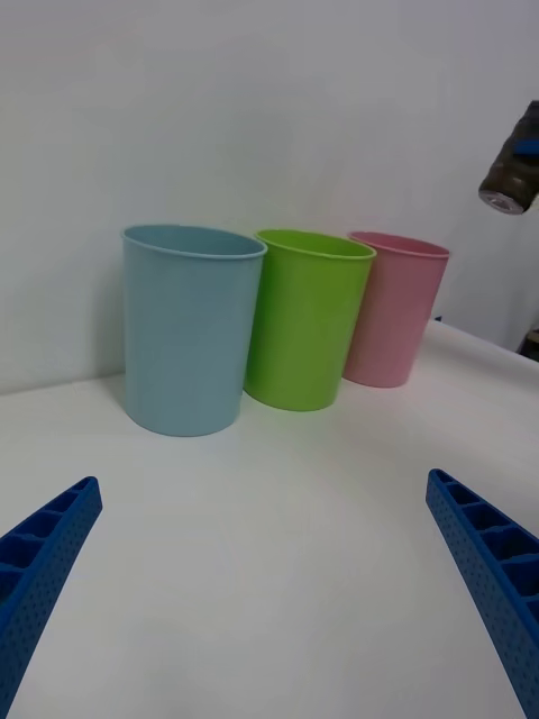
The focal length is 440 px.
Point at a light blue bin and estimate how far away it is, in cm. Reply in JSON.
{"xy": [190, 312], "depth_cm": 44.3}
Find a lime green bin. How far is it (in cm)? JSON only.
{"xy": [308, 306], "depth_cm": 52.6}
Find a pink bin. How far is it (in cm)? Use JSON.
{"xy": [401, 290], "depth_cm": 61.6}
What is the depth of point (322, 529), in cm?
40.6
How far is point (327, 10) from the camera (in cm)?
56.8
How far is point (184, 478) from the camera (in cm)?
44.8
